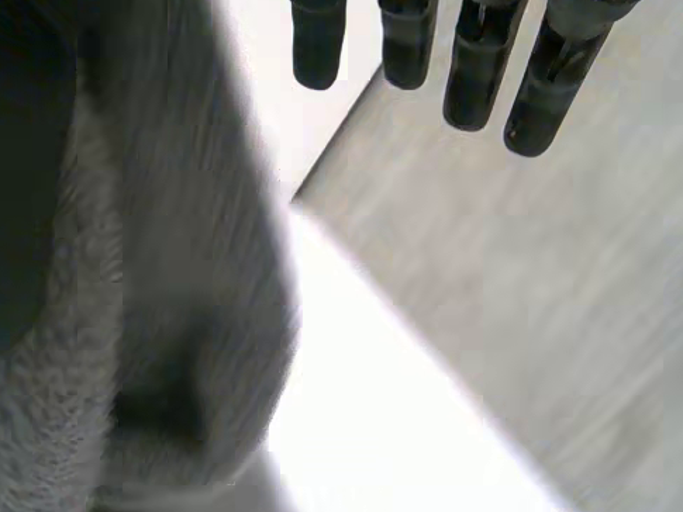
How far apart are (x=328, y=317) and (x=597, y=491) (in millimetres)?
319

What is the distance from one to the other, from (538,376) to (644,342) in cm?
11.0

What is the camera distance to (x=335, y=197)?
90.0cm

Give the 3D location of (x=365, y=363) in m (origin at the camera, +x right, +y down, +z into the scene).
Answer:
(0.024, 0.111, 0.572)

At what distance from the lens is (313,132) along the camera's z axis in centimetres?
89.4

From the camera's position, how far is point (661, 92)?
608 mm

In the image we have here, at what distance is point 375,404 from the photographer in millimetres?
513

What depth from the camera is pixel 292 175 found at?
3.022 feet

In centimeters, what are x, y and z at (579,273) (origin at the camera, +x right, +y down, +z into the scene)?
(25.6, 2.0, 61.8)

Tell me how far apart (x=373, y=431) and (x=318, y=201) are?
521 millimetres

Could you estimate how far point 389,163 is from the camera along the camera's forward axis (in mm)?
841

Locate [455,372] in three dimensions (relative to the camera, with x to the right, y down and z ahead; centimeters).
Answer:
(13.8, 14.2, 68.6)

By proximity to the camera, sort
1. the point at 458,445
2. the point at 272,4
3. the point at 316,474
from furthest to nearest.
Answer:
the point at 272,4 → the point at 458,445 → the point at 316,474

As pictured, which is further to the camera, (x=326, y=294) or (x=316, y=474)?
(x=326, y=294)

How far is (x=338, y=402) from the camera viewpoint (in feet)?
1.542

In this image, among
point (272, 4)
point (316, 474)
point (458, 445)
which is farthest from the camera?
point (272, 4)

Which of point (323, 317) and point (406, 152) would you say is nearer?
point (323, 317)

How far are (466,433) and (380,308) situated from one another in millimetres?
214

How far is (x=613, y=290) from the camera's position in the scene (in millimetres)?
591

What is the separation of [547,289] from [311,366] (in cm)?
29.9

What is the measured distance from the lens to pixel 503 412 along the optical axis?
2.085 ft

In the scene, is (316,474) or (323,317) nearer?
(316,474)

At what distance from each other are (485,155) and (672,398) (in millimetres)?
352
